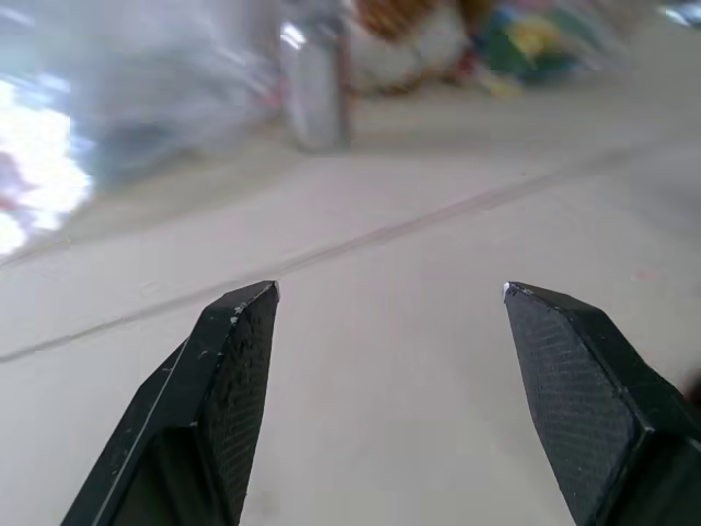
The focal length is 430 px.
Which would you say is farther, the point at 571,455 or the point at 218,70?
the point at 218,70

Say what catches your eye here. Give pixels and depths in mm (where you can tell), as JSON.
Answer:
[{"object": "clear plastic bag", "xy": [133, 99]}, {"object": "small silver can", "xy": [315, 82], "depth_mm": 306}]

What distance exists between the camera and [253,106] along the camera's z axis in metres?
0.335

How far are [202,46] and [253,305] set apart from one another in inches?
11.90

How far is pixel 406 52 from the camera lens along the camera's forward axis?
397 mm

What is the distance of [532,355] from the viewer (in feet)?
0.294

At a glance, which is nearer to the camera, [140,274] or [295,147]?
[140,274]

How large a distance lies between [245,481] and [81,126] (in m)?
0.290

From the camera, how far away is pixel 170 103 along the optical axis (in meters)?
0.305

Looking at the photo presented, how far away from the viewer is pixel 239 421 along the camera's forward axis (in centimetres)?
7.3

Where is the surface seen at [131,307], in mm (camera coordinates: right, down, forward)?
(-115, 23, 227)

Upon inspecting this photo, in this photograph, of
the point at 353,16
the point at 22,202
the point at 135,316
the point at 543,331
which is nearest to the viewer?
the point at 543,331

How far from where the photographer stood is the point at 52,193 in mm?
283

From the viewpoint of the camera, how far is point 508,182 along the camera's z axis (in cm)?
30.9

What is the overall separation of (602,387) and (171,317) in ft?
0.671

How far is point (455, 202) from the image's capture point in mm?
292

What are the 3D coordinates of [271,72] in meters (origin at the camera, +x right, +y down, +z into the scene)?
(-0.059, -0.143, 0.322)

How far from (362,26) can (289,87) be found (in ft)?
0.306
